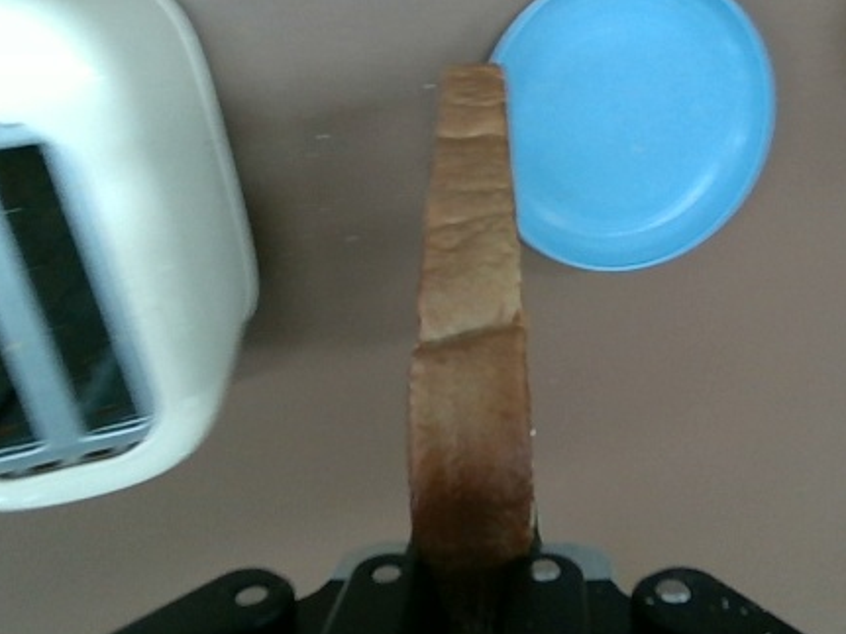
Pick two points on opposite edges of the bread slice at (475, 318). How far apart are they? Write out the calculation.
Actual size ≈ 1.8 cm
Endpoints: (419, 321), (523, 317)
Size in pixels = √((523 − 419)² + (321 − 317)²) = 104 px
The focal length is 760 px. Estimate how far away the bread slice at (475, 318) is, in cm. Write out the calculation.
Depth = focal length × actual size ÷ size in pixels = 760 × 1.8 ÷ 104 = 13.2 cm
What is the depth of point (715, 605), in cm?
10.7
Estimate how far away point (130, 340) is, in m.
0.32
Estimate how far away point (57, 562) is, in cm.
52.0
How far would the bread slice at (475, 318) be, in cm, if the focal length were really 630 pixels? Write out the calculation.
Depth = focal length × actual size ÷ size in pixels = 630 × 1.8 ÷ 104 = 10.9 cm
